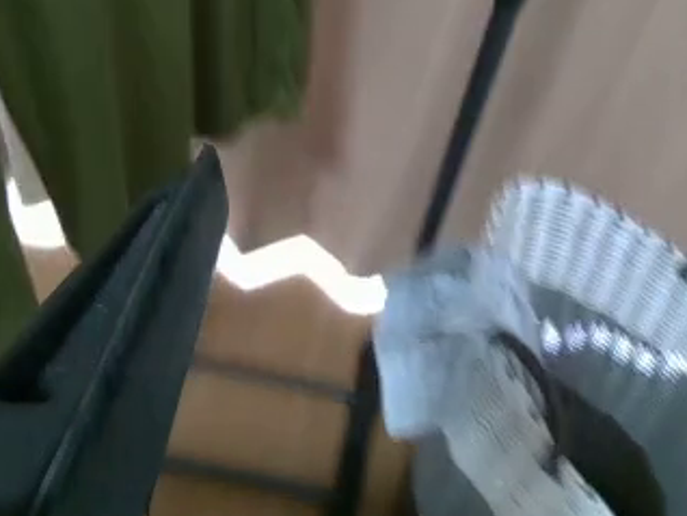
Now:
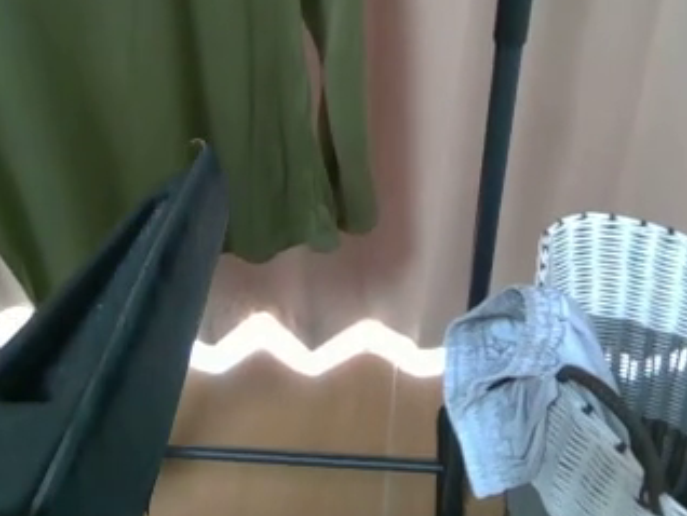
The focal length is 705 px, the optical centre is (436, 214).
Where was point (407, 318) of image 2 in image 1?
[346, 245]
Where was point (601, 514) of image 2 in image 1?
[503, 470]
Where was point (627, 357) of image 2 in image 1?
[555, 328]
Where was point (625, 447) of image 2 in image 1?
[539, 415]
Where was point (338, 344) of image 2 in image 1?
[271, 255]
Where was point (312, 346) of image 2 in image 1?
[244, 249]
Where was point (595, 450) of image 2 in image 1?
[510, 412]
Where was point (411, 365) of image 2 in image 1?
[341, 293]
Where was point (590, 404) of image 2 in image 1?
[515, 369]
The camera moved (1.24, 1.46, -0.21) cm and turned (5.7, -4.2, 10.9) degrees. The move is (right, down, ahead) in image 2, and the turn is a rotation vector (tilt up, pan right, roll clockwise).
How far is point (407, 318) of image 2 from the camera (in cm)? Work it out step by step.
Match in image 1: (346, 245)
Lens distortion: small
Without the rotation = (346, 245) rotated by (-5.7, 4.2, -10.9) degrees = (411, 327)
Shift in y = 327 − 318 = 9 px, too small to triangulate
Depth ≈ 113.6 cm
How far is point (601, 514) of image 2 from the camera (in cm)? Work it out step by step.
Match in image 1: (503, 470)
Lens distortion: small
Without the rotation = (503, 470) rotated by (-5.7, 4.2, -10.9) degrees = (616, 532)
Shift in y = 532 − 514 = 18 px
Pixels from centre = 532 − 214 = 318 px
Depth = (focal length × move down − pixels from centre × move ahead) ÷ shift = (705 × 1.46 − 318 × (-0.21)) ÷ 18 = (1029.3 − (-66.78)) ÷ 18 = 1096.08 ÷ 18 = 60.9 cm
